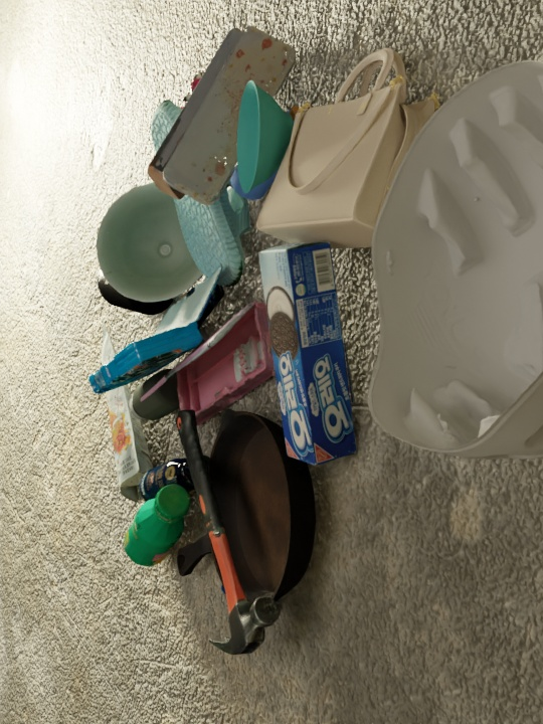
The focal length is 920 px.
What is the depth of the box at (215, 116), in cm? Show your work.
Edges: (266, 33), (177, 192)
Physical size: about 22.4 cm
Size in pixels = sqrt((266 - 177)^2 + (192 - 33)^2) = 182 px
Depth = focal length * physical size / size in pixels = 920 * 22.4 / 182 = 113.2 cm
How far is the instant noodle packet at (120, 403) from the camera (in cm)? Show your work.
Edges: (105, 326), (137, 501)
Physical size: about 27.9 cm
Size in pixels = sqrt((137 - 105)^2 + (501 - 326)^2) = 178 px
Depth = focal length * physical size / size in pixels = 920 * 27.9 / 178 = 144.2 cm
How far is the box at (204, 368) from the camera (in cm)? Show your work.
Edges: (135, 410), (267, 312)
Physical size: about 21.0 cm
Size in pixels = sqrt((267 - 135)^2 + (410 - 312)^2) = 164 px
Depth = focal length * physical size / size in pixels = 920 * 21.0 / 164 = 117.8 cm
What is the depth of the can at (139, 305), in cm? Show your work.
Edges: (97, 282), (172, 304)
Physical size: about 12.0 cm
Size in pixels = sqrt((172 - 97)^2 + (304 - 282)^2) = 78 px
Depth = focal length * physical size / size in pixels = 920 * 12.0 / 78 = 141.5 cm
